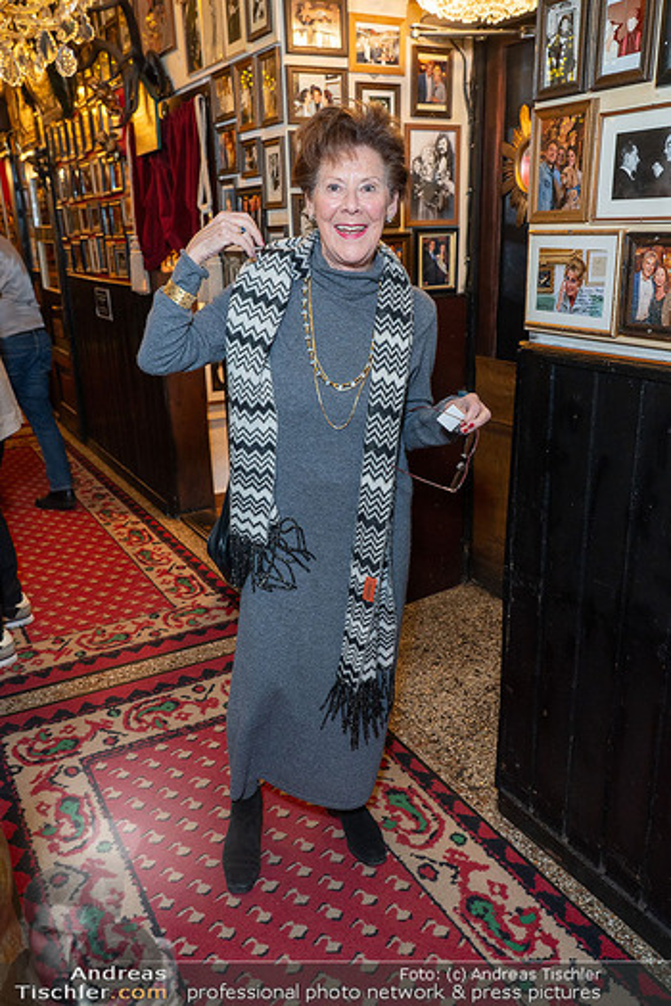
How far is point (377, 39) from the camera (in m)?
2.746
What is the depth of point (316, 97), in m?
2.693
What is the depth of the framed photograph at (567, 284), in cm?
163.1
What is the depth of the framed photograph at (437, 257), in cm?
299.3
